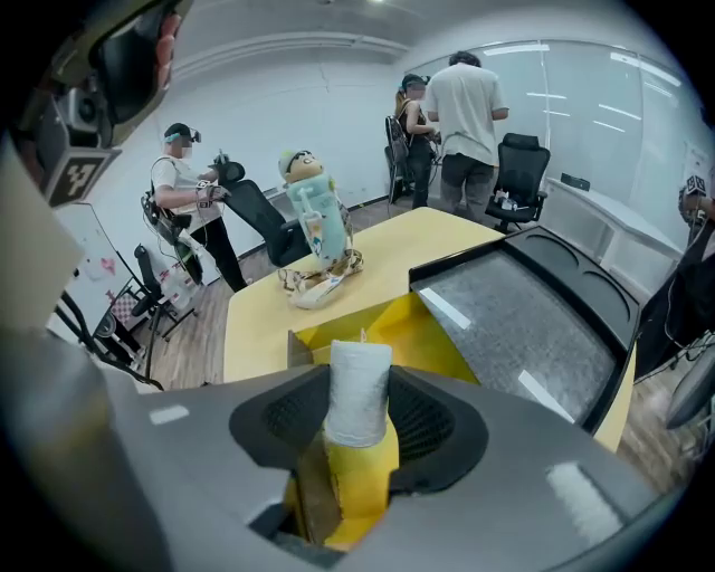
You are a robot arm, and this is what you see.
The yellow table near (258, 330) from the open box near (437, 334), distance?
Approx. 27.7 cm

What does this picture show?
It shows a gripper's view of a white cylinder held over a table in a room with people and office chairs.

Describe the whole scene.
A dark gripper holds a white cylindrical object above a pale yellow table with a yellow box, a black-rimmed tray and a light-blue item with a cartoon-like head. Behind it is a white-walled room with a wood-look floor and black office chairs. Several people are standing around, including one at the left wearing a headset on the head.

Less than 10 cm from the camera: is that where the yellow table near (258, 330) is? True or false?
False

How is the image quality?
The room is brightly lit, but the wide-angle view is distorted with dark corners and looks a bit soft.

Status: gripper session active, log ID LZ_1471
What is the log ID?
LZ_1471

